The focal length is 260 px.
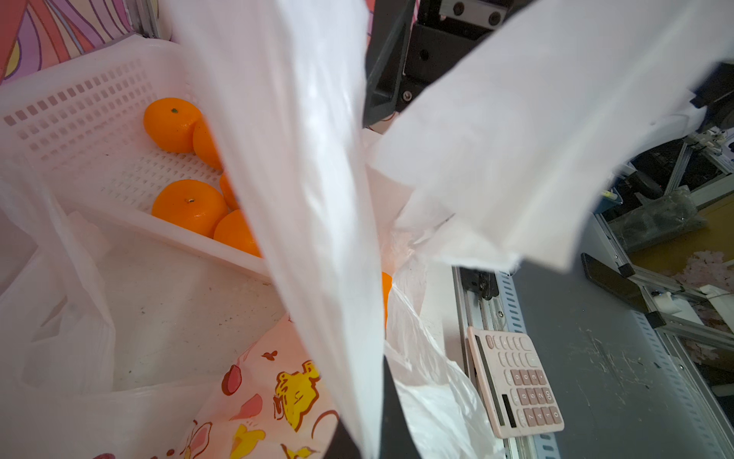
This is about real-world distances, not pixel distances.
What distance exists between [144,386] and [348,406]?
0.938 ft

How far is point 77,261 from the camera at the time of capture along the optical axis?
0.227 metres

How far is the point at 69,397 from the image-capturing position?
0.700ft

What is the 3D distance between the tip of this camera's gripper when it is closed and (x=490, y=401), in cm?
30.6

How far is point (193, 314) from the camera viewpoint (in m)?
0.284

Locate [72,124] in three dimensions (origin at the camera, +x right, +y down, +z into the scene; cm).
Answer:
(-34.0, -10.8, 29.4)

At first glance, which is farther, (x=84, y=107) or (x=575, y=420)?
(x=575, y=420)

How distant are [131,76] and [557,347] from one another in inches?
29.70

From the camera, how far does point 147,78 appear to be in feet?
1.202

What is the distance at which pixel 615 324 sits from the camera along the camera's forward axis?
527 millimetres

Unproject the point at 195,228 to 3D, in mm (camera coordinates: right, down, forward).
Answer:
(-195, 3, 289)

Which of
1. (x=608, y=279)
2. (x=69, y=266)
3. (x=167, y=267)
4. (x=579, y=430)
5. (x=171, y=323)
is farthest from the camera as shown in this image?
(x=608, y=279)

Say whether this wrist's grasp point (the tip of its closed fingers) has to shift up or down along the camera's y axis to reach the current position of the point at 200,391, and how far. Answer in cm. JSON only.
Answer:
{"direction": "down", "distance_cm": 10.2}

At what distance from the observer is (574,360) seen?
434 millimetres

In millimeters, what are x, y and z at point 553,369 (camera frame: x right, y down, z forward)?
(295, 215, 410)

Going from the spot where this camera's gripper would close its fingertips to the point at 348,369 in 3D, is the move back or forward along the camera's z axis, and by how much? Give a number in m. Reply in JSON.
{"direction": "back", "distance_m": 0.032}

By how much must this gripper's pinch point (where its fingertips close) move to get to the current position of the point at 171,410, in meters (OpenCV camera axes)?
(-0.182, 0.109, 0.141)

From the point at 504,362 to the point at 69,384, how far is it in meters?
0.468

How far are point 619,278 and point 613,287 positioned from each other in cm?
5.0

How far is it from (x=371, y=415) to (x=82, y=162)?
1.443ft

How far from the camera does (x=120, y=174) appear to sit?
340mm

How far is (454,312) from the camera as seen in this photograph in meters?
0.407

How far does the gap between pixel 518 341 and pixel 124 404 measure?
1.563 ft

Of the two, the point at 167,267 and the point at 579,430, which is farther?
the point at 579,430

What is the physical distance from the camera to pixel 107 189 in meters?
0.326

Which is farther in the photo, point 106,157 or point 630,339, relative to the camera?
point 630,339

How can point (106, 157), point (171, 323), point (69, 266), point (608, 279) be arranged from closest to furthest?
point (69, 266)
point (171, 323)
point (106, 157)
point (608, 279)
